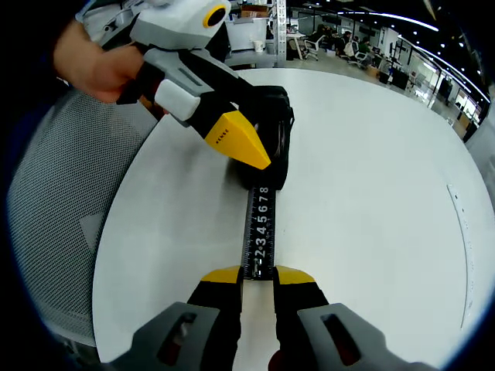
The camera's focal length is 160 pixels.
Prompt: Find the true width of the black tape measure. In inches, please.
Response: 0.9 inches

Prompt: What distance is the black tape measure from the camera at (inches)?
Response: 4.5 inches

